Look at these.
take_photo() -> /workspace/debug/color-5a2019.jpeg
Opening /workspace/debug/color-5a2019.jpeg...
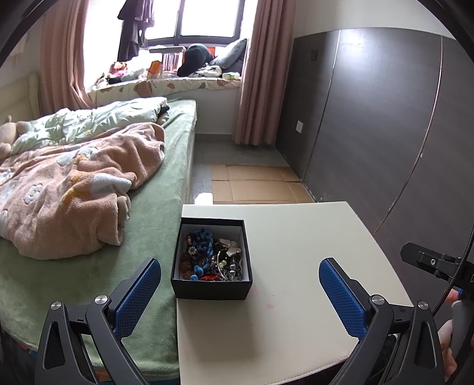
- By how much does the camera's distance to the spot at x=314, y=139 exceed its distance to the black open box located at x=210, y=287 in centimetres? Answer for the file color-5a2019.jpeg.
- About 100.0 centimeters.
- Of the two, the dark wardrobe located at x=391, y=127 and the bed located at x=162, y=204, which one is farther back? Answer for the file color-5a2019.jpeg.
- Farther: the dark wardrobe
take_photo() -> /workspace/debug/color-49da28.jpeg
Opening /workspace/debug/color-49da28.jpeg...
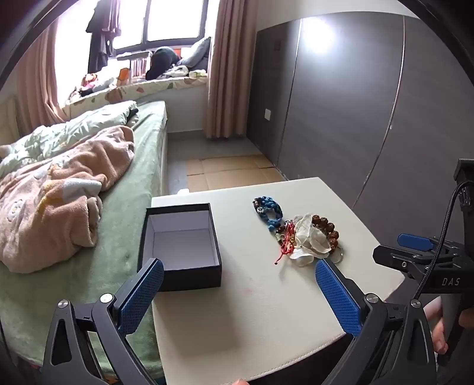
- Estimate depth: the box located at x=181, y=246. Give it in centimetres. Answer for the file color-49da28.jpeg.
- Maybe 28.3 centimeters.
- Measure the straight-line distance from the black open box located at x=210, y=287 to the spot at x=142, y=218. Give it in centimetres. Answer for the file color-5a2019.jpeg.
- Approximately 22.8 centimeters.
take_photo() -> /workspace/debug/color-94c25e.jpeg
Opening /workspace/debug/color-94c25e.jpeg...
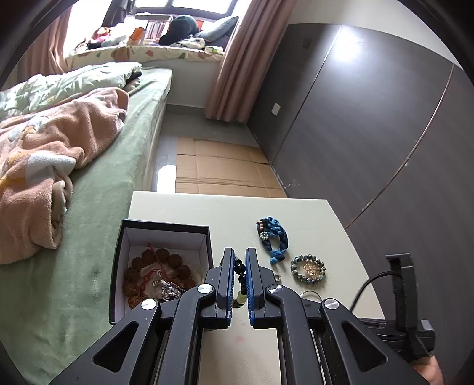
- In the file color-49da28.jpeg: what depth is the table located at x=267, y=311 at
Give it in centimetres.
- 21.6 centimeters from the camera.
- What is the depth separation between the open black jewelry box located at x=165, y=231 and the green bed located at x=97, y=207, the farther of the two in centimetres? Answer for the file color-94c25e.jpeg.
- Close to 3.2 centimeters.
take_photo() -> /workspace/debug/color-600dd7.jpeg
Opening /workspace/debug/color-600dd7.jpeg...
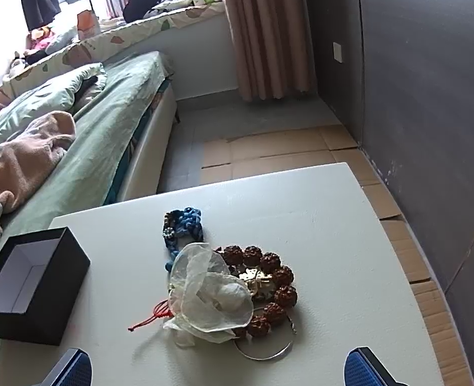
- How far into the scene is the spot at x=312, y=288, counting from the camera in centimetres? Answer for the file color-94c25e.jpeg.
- It's about 26.2 centimeters away.
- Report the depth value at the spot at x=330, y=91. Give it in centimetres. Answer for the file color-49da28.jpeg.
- Roughly 70.9 centimeters from the viewpoint.
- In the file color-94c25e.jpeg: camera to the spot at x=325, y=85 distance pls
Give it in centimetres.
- It's about 78.4 centimeters away.
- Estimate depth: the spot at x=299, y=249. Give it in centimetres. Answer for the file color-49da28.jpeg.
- 28.0 centimeters from the camera.
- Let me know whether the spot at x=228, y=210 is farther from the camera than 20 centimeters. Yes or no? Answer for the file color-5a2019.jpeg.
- Yes
